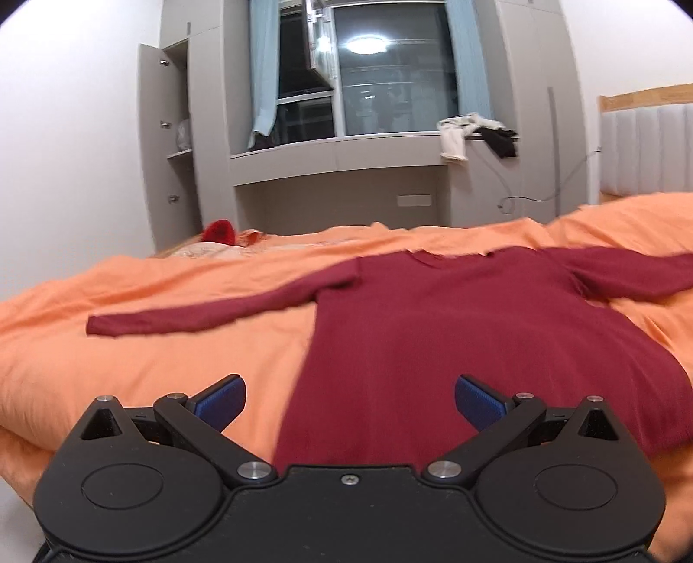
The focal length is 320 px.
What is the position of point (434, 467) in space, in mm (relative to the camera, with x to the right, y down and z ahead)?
(18, 37, 62)

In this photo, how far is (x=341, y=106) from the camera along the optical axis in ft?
7.575

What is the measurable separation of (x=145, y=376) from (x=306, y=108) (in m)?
2.764

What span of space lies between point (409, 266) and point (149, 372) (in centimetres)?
45.3

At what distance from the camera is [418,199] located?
94.51 inches

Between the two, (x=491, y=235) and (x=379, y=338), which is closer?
(x=379, y=338)

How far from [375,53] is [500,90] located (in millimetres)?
1219

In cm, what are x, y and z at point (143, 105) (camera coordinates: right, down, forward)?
(-142.2, -130.1, 156.1)

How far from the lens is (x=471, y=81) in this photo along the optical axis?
194.1cm

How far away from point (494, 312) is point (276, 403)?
276mm

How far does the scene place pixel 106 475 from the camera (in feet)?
0.159

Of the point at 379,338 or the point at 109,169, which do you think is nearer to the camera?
the point at 379,338

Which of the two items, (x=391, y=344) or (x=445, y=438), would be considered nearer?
(x=445, y=438)

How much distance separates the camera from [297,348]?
334 mm

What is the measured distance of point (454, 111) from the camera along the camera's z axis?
243.0 cm

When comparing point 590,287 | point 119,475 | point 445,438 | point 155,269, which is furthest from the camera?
point 155,269

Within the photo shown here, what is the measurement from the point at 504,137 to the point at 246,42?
206.2cm

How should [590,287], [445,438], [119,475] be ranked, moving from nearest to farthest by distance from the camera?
[119,475] → [445,438] → [590,287]

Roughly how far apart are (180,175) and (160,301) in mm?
2036

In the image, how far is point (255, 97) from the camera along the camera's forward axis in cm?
206.8

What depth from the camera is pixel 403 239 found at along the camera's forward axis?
79.6 cm

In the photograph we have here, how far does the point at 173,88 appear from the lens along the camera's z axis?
5.948 ft

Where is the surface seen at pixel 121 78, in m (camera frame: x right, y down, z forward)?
(-1.489, -1.407, 1.306)
